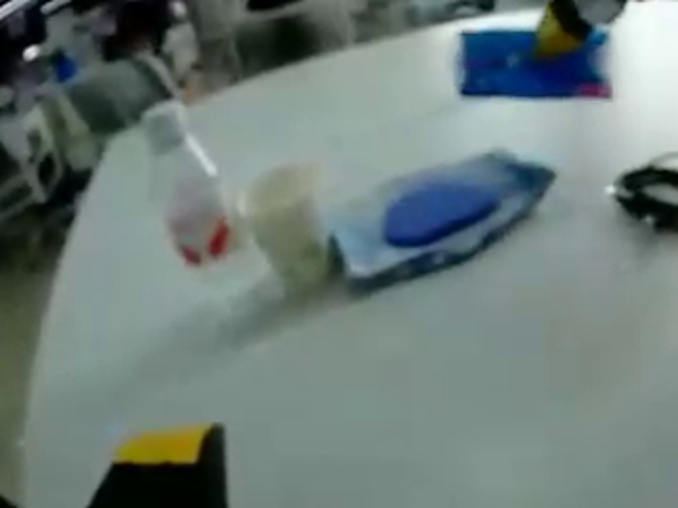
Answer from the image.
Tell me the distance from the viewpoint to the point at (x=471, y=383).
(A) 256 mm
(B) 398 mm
A
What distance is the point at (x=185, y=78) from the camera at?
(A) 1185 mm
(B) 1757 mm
B
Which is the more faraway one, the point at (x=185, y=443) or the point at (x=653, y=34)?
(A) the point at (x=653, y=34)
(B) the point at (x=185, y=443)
A
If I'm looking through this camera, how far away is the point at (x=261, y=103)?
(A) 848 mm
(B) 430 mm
A
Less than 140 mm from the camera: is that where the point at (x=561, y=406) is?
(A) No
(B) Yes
A
